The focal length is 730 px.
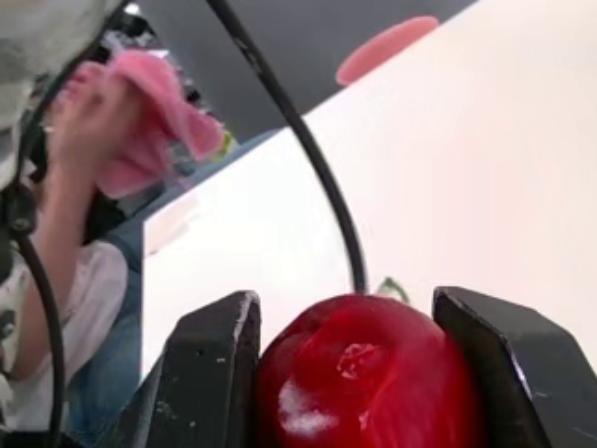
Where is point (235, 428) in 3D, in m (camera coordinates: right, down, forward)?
(-0.006, 0.019, 0.066)

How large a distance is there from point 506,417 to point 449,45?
53.2 cm

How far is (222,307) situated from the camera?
0.283 ft

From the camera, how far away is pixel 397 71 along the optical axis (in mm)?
599

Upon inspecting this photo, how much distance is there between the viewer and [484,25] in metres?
0.560

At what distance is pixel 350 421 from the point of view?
0.071 m

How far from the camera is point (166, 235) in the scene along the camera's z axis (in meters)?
0.645

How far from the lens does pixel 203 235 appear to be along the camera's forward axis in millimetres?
604

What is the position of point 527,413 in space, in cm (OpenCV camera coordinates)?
(2.1, 1.8, 6.7)

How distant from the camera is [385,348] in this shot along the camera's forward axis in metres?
0.077

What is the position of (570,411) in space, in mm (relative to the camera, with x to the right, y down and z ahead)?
(25, 17, 65)

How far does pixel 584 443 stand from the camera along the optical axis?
0.062 metres

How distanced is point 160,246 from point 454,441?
578 millimetres

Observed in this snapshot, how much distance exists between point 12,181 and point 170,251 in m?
0.380

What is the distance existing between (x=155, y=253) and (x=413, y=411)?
576 mm

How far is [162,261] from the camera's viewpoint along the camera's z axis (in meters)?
0.615

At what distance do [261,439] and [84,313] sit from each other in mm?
764

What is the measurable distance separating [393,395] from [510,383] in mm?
12
